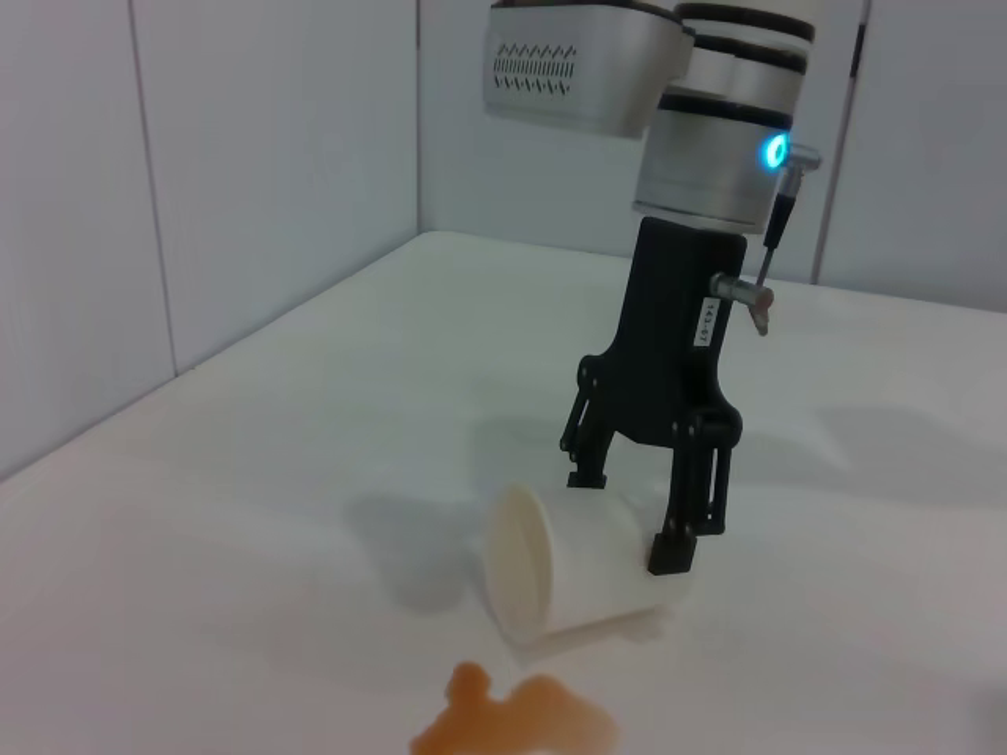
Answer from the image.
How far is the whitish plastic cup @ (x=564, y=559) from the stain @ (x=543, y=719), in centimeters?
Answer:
Somewhere around 6.5 centimeters.
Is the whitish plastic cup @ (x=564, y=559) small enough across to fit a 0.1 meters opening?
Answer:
Yes.
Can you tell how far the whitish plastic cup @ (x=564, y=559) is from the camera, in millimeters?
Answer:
410 millimeters.
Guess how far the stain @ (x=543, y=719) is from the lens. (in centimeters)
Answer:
The depth is 39.6 centimeters.
